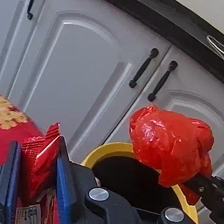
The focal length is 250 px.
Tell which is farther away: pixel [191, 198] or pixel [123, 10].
pixel [123, 10]
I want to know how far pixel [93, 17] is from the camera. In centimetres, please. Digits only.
65.0
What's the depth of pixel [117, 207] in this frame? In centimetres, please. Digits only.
7.6
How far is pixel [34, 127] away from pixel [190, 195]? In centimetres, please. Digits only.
21.3
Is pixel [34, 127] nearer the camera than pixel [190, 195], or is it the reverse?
pixel [190, 195]
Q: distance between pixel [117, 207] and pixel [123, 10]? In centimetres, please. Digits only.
60.5
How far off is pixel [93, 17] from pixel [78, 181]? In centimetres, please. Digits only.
63.1
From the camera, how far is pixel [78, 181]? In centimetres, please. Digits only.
9.0
